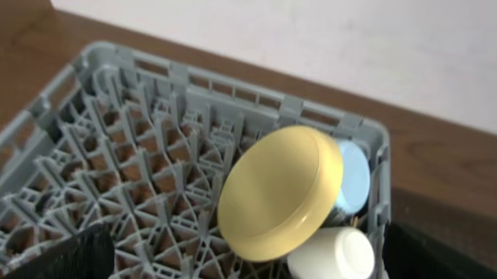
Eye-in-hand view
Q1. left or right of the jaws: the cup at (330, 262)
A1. right

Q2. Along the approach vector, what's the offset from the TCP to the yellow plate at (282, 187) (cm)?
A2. about 21.8 cm

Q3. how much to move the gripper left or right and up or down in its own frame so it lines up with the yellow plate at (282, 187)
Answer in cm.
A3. right: 4.3 cm, then down: 14.3 cm

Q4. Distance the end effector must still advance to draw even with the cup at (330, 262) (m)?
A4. about 0.170 m

